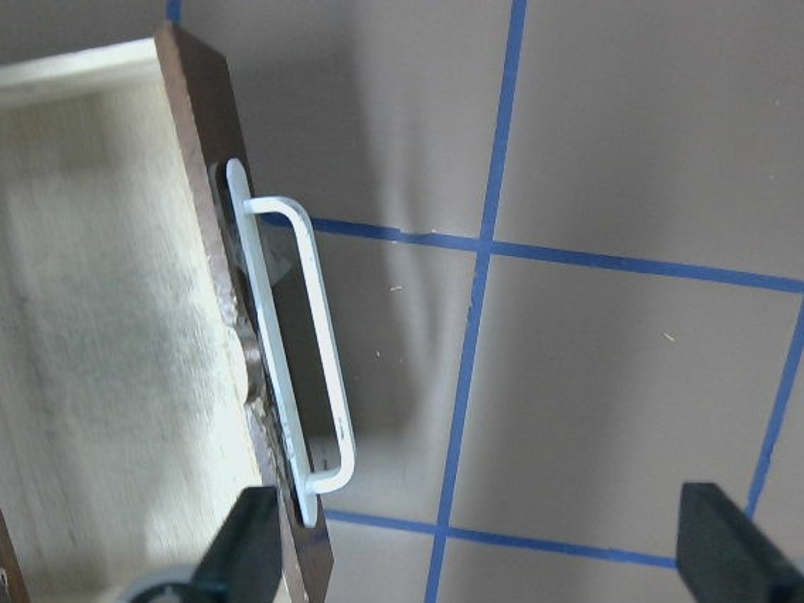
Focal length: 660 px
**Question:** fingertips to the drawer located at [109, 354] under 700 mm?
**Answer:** Yes

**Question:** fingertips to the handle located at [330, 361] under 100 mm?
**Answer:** No

